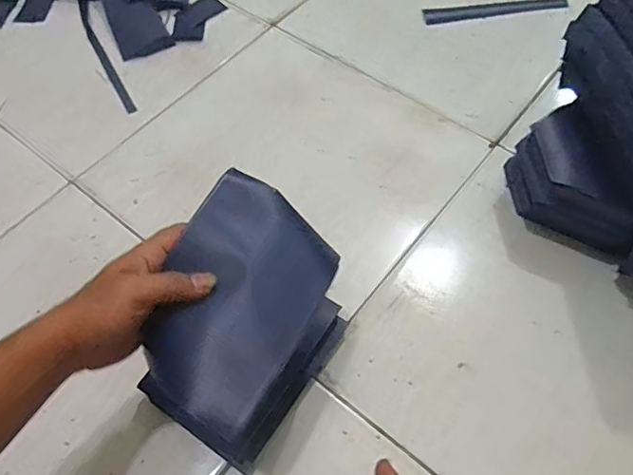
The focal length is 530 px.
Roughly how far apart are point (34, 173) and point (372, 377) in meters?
0.51

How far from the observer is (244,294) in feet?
1.36

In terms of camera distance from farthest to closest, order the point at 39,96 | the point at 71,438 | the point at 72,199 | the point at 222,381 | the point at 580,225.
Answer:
the point at 39,96, the point at 72,199, the point at 580,225, the point at 71,438, the point at 222,381

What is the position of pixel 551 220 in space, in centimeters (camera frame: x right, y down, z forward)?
(26.4, -1.9, 60.0)

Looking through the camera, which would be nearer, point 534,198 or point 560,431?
point 560,431

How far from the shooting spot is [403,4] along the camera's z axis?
849 mm

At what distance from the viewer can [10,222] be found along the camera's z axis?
65.8cm

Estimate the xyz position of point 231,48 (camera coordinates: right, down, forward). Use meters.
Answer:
(-0.132, -0.291, 0.815)

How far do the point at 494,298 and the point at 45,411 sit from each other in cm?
49.2

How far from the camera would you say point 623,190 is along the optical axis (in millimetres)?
555

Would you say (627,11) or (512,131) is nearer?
(627,11)

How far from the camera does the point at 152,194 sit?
671 mm

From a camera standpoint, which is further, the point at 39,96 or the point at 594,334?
the point at 39,96

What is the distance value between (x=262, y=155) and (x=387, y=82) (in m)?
0.23

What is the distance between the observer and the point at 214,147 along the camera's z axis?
70.1cm

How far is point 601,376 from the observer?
0.55 m

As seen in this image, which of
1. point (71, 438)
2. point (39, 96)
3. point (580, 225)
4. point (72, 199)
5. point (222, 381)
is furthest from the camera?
point (39, 96)

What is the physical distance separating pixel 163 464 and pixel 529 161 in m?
0.51

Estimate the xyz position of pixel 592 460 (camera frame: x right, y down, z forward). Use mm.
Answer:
(265, 213, 513)

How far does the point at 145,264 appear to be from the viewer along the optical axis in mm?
405

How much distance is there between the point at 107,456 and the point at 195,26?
0.64m

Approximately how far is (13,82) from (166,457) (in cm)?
60.3

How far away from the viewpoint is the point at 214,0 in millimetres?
882
